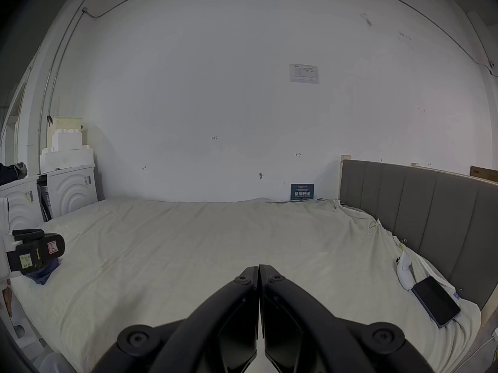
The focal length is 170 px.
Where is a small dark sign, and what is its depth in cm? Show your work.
Pixel: (299, 191)
Endpoints: (290, 192), (313, 192)
Apparent size = 313 − 290 = 23 px
Physical size ≈ 17.6 cm
Depth = focal length × physical size / apparent size = 170 × 17.6 / 23 = 130.1 cm
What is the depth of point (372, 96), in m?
1.095
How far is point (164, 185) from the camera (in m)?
1.254
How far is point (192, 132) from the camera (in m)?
1.172
